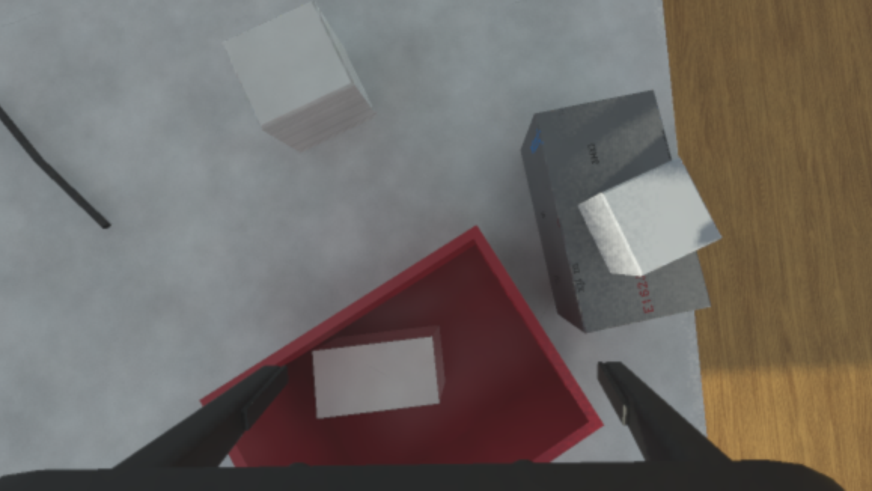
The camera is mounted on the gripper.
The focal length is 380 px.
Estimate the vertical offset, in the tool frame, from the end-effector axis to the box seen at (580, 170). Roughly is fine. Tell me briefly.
It's 2 inches up.
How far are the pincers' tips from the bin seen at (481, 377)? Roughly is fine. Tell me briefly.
I estimate 6 inches.
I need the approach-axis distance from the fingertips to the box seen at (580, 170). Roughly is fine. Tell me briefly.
Estimated 4 inches.
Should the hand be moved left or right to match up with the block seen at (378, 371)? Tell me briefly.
From what I can see, left.
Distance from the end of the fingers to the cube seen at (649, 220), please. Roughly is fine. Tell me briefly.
Approximately 4 inches.
